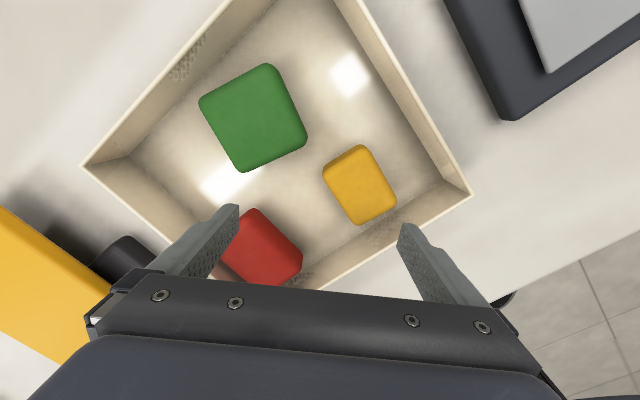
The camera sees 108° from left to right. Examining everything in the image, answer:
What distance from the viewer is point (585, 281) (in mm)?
1265

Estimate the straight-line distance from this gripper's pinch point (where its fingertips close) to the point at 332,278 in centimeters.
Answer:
9.7

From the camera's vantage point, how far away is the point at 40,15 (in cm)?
20.1

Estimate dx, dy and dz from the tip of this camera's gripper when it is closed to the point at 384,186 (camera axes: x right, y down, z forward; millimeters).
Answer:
(59, -31, 52)

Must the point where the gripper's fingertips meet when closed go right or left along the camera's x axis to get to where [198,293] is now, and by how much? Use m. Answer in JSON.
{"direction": "left", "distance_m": 0.035}

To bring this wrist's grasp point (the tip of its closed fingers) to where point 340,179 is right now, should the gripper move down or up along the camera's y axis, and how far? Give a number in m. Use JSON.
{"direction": "up", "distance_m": 0.037}

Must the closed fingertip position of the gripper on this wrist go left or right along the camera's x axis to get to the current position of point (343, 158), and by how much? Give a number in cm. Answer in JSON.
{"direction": "right", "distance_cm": 2.1}

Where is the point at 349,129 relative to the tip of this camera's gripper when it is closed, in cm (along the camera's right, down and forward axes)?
(2.9, -8.7, 6.5)

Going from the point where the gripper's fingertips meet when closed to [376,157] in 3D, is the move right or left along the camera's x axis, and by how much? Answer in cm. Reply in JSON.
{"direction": "right", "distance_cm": 5.7}

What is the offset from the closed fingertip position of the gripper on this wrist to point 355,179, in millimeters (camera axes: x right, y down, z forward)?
(32, -37, 49)

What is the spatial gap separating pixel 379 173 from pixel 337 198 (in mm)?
45

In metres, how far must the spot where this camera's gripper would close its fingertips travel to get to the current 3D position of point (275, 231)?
0.105

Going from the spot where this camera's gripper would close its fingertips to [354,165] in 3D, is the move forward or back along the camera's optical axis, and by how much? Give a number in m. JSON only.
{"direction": "forward", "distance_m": 0.044}

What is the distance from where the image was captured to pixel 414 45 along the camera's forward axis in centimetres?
20.6

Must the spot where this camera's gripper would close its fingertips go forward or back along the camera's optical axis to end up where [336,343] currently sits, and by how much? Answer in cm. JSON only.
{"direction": "back", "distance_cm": 10.5}

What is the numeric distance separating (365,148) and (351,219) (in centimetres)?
6.9

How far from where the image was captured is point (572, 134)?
0.233 m

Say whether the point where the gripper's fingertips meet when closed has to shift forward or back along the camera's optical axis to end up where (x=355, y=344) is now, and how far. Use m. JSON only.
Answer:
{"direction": "back", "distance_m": 0.104}

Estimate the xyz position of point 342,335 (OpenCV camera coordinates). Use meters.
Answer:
(0.006, 0.035, 0.060)

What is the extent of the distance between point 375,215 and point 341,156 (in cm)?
6.5
